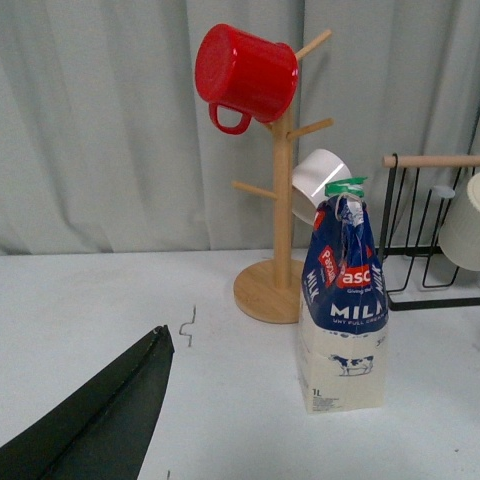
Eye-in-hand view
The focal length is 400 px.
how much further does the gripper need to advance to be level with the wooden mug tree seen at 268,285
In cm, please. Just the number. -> 34.8
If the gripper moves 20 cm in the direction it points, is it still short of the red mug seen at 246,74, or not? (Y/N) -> Y
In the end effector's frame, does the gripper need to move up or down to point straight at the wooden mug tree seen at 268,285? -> down
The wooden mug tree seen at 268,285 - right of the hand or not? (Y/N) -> N
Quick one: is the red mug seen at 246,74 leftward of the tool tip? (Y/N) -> Y
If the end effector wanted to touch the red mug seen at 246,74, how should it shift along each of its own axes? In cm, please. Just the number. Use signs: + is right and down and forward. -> (-4.6, -2.8, 28.0)
